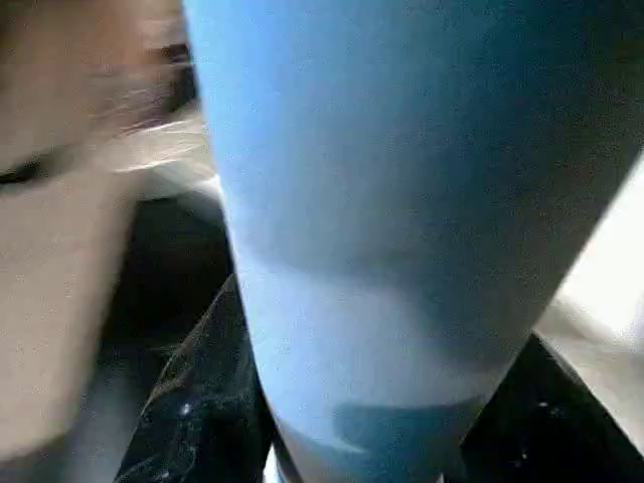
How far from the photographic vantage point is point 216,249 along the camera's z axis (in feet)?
0.885

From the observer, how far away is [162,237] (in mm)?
280
